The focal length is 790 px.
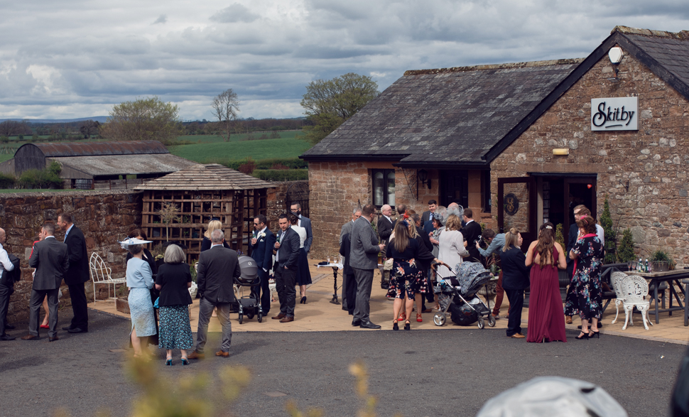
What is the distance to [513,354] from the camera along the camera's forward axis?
10.2 m

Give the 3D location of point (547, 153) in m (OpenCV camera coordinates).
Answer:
(4.06, -1.10, 16.29)

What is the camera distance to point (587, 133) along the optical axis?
15.6 meters

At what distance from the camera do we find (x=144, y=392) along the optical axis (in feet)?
5.09

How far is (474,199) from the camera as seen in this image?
66.6 ft

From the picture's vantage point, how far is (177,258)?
942 cm

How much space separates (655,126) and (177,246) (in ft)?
30.6

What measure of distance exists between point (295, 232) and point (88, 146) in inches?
1689

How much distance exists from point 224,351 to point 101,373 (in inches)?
67.2

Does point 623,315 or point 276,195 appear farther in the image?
point 276,195

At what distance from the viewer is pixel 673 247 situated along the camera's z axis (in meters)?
14.4

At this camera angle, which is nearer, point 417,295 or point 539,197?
point 417,295

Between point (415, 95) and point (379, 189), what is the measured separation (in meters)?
3.97

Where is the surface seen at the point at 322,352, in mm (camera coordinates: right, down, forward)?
(-287, 1882, 10325)

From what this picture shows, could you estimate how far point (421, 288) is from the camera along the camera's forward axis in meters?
12.1

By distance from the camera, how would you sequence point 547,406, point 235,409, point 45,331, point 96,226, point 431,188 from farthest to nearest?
1. point 431,188
2. point 96,226
3. point 45,331
4. point 235,409
5. point 547,406

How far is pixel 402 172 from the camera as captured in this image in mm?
21274

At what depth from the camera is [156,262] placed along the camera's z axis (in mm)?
10664

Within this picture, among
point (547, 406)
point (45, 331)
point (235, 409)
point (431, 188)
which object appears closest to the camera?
point (547, 406)

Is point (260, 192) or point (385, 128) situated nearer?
point (260, 192)

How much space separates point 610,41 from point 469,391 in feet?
29.8

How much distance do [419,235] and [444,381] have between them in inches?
145

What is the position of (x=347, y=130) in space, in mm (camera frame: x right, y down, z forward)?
(82, -2372, 24226)
